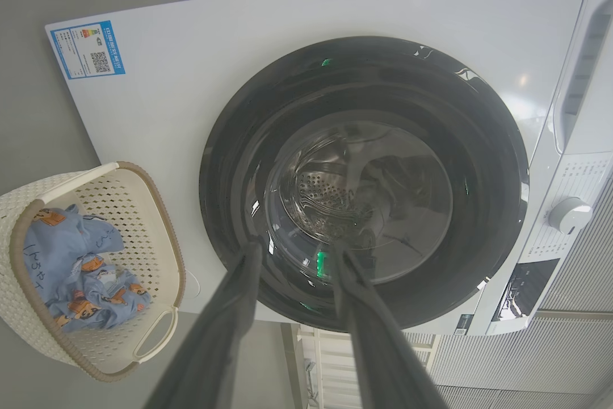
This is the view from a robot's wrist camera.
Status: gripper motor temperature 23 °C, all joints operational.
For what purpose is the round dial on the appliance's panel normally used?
Selecting a programme or setting

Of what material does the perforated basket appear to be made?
Plastic

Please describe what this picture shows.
The picture, which appears turned on its side, shows a white front-loading laundry machine with a dark round door, a basket holding blue patterned fabric beside it, and two dark gripper fingers in the foreground.

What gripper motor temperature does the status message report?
The reported gripper motor temperature is 23 °C.

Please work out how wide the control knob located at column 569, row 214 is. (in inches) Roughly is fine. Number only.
2

